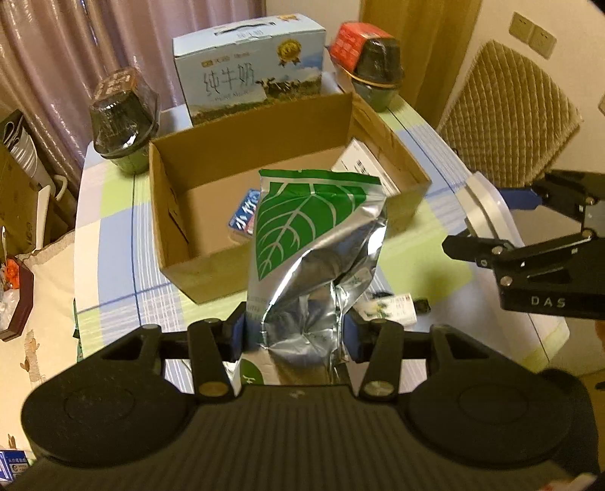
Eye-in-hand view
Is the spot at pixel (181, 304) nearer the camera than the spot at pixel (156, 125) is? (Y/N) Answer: Y
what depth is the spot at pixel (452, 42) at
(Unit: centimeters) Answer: Roughly 69.2 cm
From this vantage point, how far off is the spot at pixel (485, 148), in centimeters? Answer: Roughly 80.0 cm
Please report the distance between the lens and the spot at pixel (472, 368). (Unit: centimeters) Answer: Roughly 6.0 cm
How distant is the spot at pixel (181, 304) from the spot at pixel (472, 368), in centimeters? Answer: Roughly 38.3 cm
